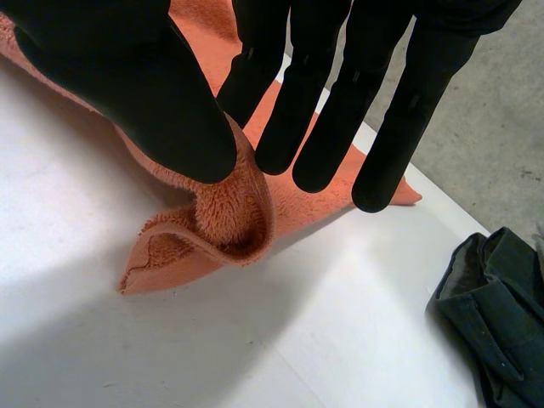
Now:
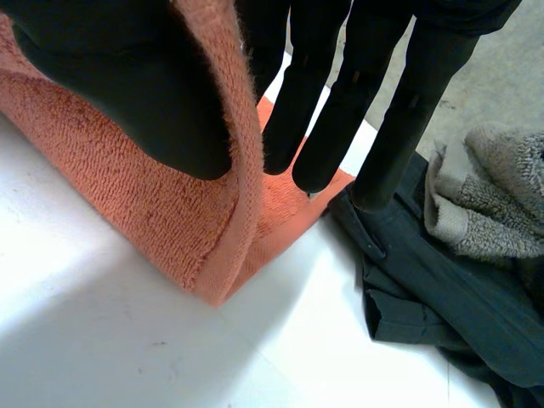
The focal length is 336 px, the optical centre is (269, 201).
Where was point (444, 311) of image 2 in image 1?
out of view
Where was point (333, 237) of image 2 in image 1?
[444, 338]
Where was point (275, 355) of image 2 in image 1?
out of view
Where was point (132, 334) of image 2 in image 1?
out of view
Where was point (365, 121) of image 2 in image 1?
[437, 187]
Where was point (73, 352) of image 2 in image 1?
out of view
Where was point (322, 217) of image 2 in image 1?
[429, 313]
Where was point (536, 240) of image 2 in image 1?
out of view
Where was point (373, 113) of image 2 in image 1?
[445, 178]
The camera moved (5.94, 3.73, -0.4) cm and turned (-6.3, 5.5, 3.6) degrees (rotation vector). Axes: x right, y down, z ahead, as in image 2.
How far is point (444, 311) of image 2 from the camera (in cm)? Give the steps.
Match in image 1: out of view, so can't triangulate
Depth ≈ 21.3 cm
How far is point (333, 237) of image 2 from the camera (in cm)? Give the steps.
Match in image 1: (444, 338)
Lens distortion: small
Corrected for the turn = (444, 338) rotated by (6.3, -5.5, -3.6) degrees = (406, 282)
Shift in x = 406 - 333 = 73 px
Pixels from centre = 406 - 269 = 137 px
Depth = (focal length × move right - pixels from centre × move ahead) / shift = (336 × 5.94 - 137 × (-0.4)) / 73 = (1995.84 - (-54.8)) / 73 = 2050.64 / 73 = 28.1 cm
